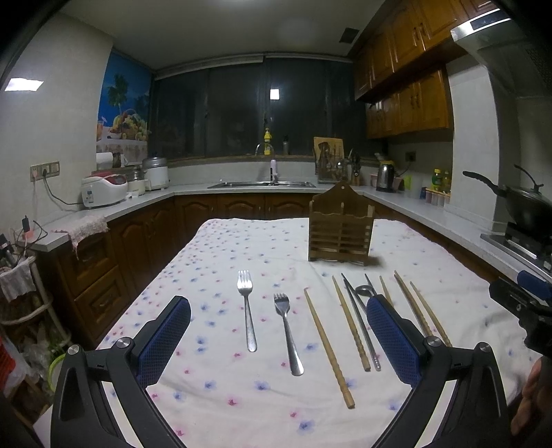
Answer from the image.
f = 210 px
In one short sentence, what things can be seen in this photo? Forks, chopsticks and a wooden slatted holder are on a patterned cloth, with a sink, cabinets, a kettle, a wok and a rice cooker around them.
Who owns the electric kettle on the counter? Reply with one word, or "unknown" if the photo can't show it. Unknown
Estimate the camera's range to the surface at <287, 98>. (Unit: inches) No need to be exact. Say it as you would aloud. seventy-four inches
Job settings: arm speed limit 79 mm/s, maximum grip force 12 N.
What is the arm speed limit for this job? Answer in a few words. 79 mm/s
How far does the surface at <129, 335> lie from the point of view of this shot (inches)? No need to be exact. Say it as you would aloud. nine inches
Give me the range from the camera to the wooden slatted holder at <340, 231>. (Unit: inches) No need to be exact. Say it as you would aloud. eighteen inches
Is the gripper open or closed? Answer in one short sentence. The gripper is open.
